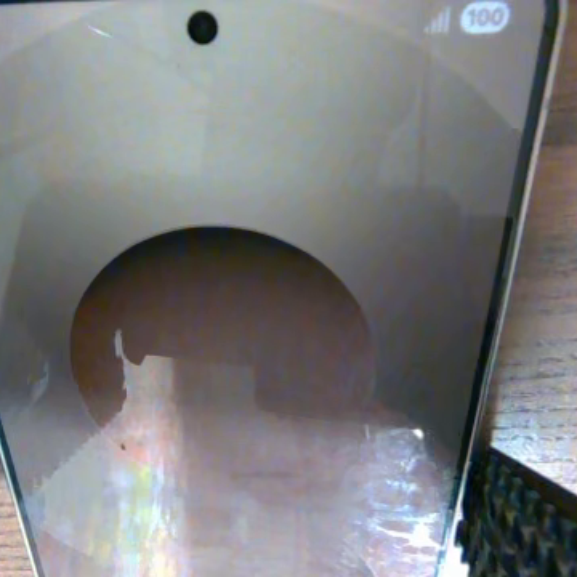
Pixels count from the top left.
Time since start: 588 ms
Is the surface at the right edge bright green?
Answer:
No, the surface at the right edge is brown with a wood-like grain.
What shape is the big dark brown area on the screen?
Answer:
Roughly round, like a dome
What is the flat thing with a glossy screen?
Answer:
It is a phone.
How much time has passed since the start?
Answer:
588 ms have passed since the start.
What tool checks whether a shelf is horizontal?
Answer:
A spirit level
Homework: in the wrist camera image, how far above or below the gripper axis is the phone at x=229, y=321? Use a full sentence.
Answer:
The gripper's vertical error to the phone at x=229, y=321, expressed in its own frame, is 3.2 centimeters up.
